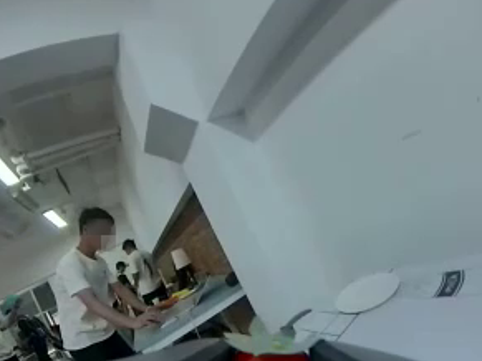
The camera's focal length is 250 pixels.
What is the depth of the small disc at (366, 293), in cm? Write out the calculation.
True span ≈ 15.6 cm
Endpoints: (335, 306), (400, 280)
Span in the image = √((400 − 335)² + (306 − 280)²) = 70 px
Depth = focal length × true span ÷ span in the image = 250 × 15.6 ÷ 70 = 55.7 cm
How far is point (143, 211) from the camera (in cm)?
318.3
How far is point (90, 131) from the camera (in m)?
2.723
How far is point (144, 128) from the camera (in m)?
1.023
